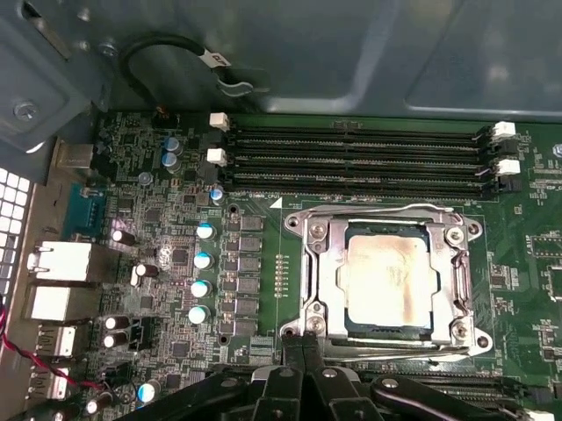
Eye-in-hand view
Prompt: Which is more close to camera, the grey case wall seen at x=351, y=53 or the spot at x=143, y=243?
Response: grey case wall seen at x=351, y=53

Prompt: What's the depth of the motherboard seen at x=168, y=264 in this frame? (in metres) No need to be exact. Number only.
Response: 0.18

Prompt: i need the depth for the cpu cover seen at x=457, y=273
(in metres) No need to be exact. Number only.
Response: 0.17

Prompt: Let me know the depth of the thin locking lever seen at x=395, y=348. (in metres) No need to be exact. Number only.
Response: 0.17

Prompt: What is the true 3D distance from the motherboard seen at x=168, y=264 to the thin locking lever seen at x=395, y=348? (in metres) No need to be exact. Number only.
Response: 0.12

Prompt: What's the camera depth reading for the spot at x=241, y=223? (in metres) No need to be exact. Number only.
Response: 0.18

